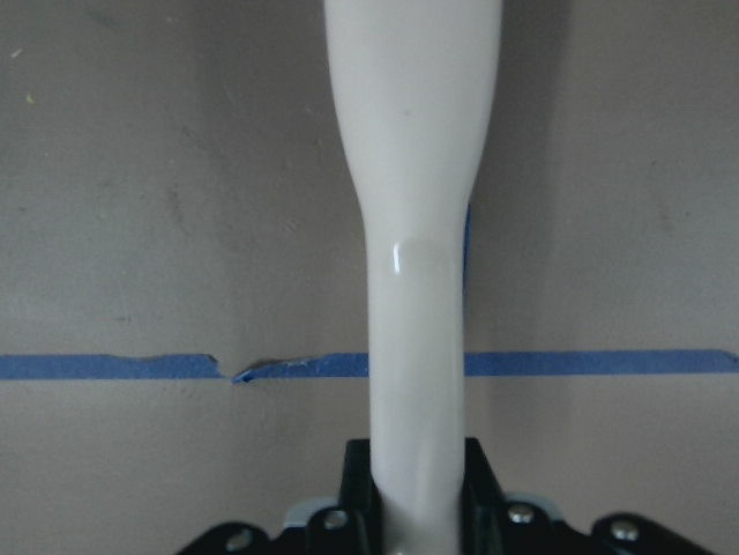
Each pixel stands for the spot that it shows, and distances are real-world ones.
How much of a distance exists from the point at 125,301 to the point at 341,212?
0.266 feet

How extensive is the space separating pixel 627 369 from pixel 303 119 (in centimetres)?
14.7

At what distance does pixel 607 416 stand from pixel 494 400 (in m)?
0.045

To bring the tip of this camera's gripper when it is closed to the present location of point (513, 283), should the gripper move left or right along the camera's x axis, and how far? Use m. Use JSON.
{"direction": "right", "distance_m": 0.037}

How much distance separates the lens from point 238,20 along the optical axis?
15.8 centimetres

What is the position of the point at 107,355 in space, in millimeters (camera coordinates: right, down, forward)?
(-94, 27, 192)

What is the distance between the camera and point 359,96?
113 mm

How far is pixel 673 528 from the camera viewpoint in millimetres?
224

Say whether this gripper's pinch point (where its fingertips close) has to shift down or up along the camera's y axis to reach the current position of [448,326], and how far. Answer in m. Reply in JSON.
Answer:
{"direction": "up", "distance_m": 0.047}

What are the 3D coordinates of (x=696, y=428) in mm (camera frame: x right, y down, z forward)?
(127, 58, 208)

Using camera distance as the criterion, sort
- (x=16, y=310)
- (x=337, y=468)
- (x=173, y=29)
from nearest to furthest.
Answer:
(x=173, y=29) < (x=16, y=310) < (x=337, y=468)

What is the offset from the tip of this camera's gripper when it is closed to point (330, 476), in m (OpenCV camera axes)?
(-0.028, 0.020, 0.051)

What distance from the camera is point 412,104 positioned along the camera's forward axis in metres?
0.110

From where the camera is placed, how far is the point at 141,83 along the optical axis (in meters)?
0.163

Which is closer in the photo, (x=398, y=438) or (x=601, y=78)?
(x=398, y=438)

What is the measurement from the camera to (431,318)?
11.6cm

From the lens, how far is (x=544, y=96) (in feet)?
0.546

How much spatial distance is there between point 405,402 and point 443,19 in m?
0.081

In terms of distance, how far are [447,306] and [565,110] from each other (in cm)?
9.0

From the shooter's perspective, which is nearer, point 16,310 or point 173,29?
point 173,29

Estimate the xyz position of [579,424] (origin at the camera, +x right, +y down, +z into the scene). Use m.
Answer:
(0.080, 0.056, 0.206)

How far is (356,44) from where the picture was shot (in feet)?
0.364

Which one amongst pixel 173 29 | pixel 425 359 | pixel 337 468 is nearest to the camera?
pixel 425 359

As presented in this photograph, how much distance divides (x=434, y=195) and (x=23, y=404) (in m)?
0.176

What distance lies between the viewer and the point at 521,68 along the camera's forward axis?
164 mm

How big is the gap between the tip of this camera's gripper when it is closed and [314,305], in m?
0.064

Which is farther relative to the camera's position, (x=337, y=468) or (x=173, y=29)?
(x=337, y=468)
